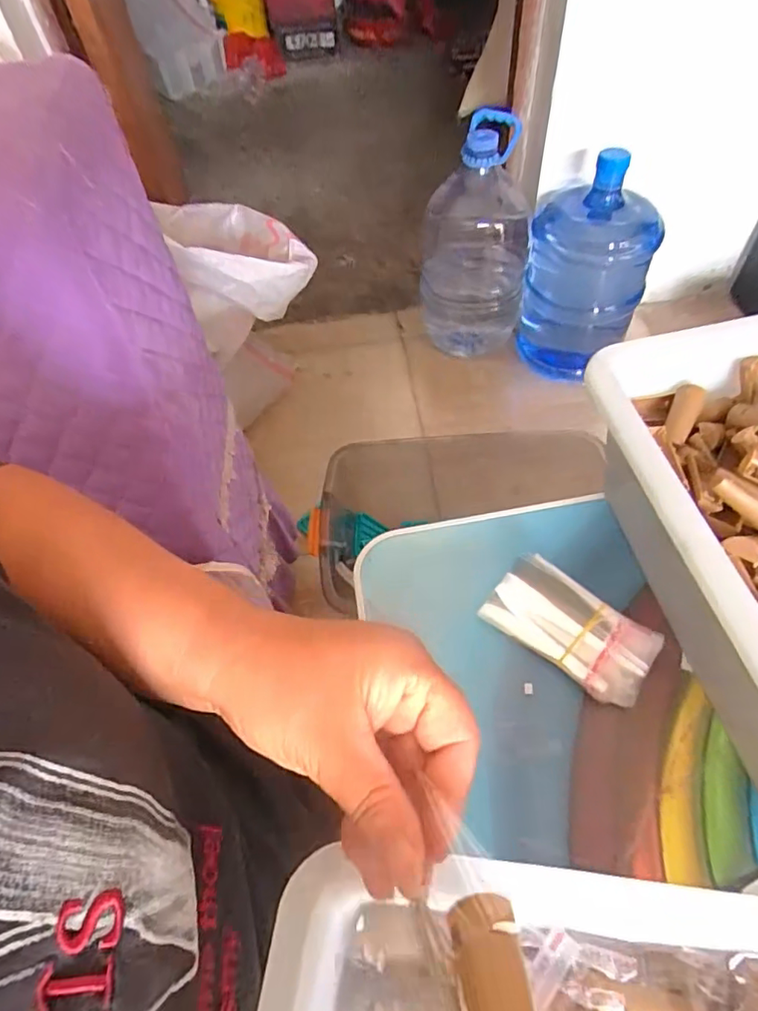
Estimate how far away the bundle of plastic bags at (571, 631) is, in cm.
39.1
